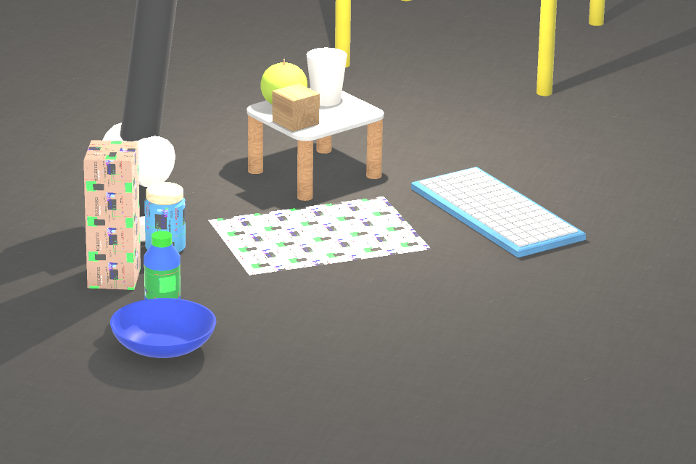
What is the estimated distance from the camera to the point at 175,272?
384.9 cm

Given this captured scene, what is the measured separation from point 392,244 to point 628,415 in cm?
62.3

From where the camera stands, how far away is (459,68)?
477.1 cm

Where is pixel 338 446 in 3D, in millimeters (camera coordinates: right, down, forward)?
(-12, 286, 3509)

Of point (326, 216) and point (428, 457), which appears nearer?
point (428, 457)

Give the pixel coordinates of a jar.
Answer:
[165,212]

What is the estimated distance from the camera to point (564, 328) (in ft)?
12.575

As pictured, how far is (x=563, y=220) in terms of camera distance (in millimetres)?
4142

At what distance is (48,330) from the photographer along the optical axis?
12.473 ft

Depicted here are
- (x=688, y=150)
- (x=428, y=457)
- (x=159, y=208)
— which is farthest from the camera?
(x=688, y=150)

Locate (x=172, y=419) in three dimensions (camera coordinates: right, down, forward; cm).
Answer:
(-23.9, 25.5, 356.9)

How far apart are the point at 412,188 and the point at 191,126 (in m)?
0.455

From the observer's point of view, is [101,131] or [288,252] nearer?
[288,252]

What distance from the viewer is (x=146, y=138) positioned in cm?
402.9

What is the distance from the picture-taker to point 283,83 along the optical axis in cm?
424.8

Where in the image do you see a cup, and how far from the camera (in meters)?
(327,73), 4.269 meters

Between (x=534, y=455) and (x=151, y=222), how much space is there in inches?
32.09

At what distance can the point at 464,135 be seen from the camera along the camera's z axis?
4485 millimetres

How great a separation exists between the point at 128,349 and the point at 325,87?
2.443ft
